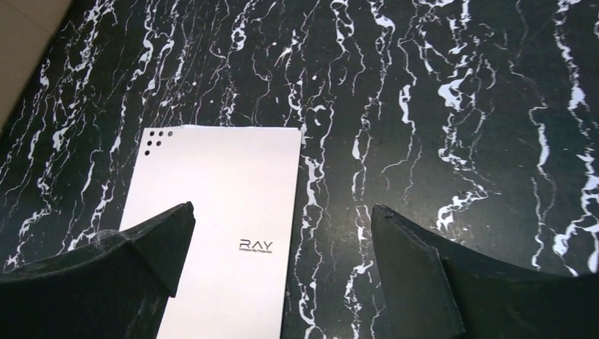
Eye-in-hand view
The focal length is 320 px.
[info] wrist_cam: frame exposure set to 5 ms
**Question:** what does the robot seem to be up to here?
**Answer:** probably handling the flat white item

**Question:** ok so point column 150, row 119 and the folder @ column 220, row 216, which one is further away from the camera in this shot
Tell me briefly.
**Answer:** It would be point column 150, row 119.

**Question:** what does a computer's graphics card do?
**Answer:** it handles the work of drawing images and video so they can be shown on a screen.

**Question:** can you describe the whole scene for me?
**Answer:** a flat white item with dark dots in one corner and the word ray printed on it lies on a black surface with white marble-like veins. Dark gripper fingers reach in from the lower left and lower right. Part of something plain and brownish shows in the top left corner.

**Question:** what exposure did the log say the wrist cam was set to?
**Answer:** 5 ms

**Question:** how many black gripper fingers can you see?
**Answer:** two

